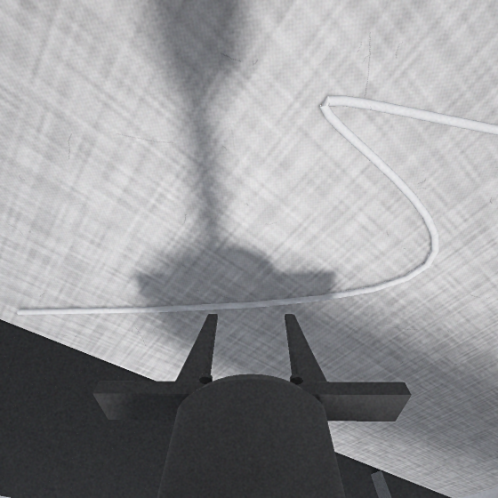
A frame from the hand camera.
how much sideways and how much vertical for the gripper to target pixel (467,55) The offset is 0.101 meters right and 0.127 meters up.
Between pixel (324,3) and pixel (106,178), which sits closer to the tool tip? The nearer one: pixel (106,178).
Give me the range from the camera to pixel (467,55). That's 0.116 meters.
